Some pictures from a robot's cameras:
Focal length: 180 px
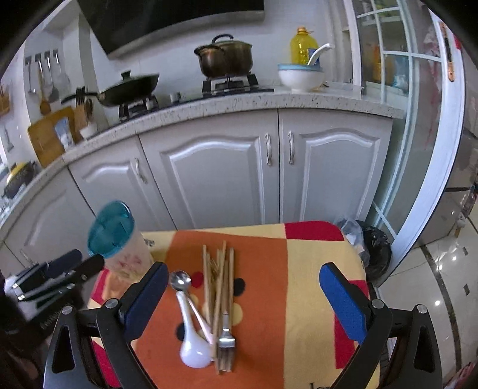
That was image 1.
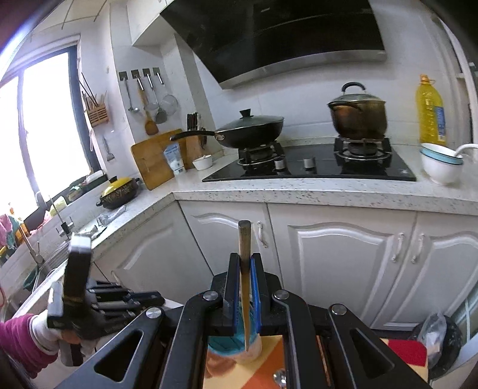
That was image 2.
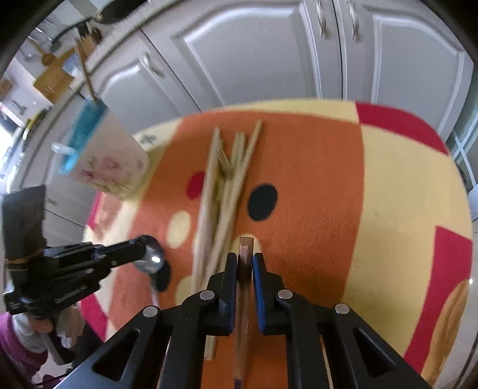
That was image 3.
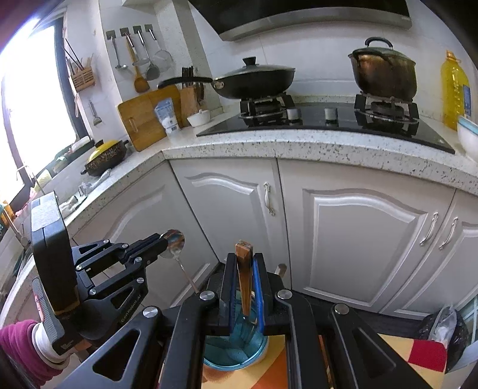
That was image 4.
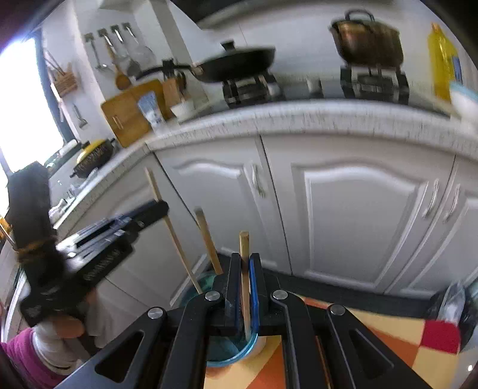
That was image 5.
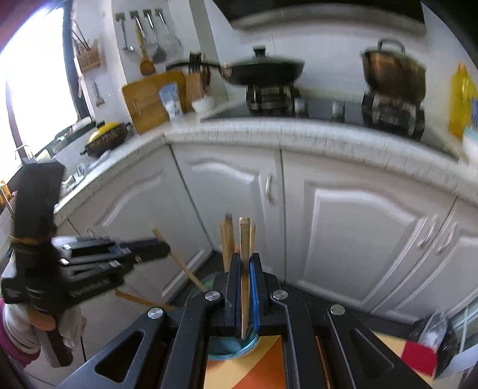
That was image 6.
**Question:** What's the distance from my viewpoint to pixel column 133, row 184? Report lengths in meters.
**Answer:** 0.568 m

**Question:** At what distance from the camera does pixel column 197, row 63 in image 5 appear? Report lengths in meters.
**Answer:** 0.426 m

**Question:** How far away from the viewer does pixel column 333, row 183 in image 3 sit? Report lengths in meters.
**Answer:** 0.149 m

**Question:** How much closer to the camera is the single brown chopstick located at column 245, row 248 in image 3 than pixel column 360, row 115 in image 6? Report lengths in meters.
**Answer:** 0.251 m

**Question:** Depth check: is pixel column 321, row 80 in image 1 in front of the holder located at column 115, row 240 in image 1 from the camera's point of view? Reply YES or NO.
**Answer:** NO

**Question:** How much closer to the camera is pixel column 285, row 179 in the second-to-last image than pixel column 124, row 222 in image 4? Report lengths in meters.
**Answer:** 0.127 m

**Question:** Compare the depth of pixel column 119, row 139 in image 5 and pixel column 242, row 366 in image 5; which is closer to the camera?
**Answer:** pixel column 242, row 366 in image 5

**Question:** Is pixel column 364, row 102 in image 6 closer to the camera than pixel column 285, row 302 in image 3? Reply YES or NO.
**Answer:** NO

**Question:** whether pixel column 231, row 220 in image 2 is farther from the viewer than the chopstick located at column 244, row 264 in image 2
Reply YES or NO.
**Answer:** YES

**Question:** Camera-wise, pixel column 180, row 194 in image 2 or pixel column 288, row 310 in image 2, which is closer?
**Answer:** pixel column 288, row 310 in image 2

